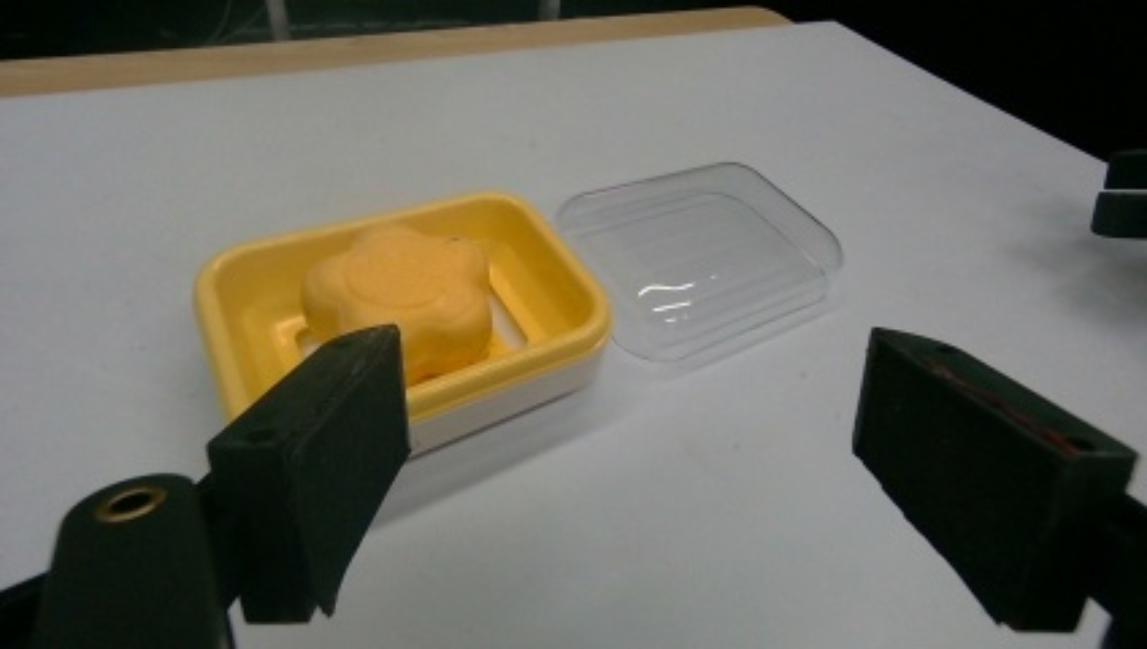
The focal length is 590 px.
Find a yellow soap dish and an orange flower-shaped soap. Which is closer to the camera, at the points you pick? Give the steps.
Yellow soap dish: pixel (569, 290), depth ~ 22.8 cm
Orange flower-shaped soap: pixel (399, 290), depth ~ 19.0 cm
Depths: 19.0 < 22.8
Answer: orange flower-shaped soap
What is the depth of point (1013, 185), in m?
0.41
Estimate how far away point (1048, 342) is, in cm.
29.7
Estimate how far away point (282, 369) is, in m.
0.21
